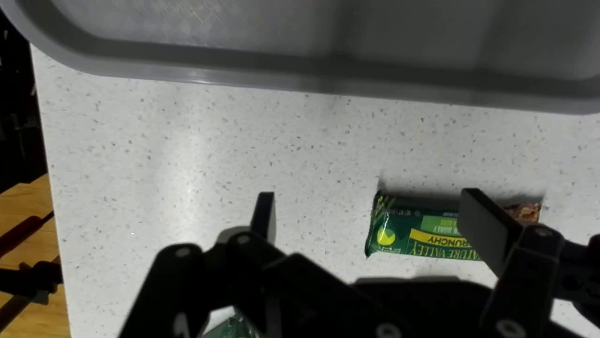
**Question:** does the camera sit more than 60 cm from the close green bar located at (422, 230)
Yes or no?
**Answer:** no

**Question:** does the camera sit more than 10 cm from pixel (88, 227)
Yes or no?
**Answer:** yes

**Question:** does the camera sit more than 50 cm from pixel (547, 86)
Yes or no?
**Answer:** no

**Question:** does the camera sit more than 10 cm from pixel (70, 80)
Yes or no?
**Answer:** yes

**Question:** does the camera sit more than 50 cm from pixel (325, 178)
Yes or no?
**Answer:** no

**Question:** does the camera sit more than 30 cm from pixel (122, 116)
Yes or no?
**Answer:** no

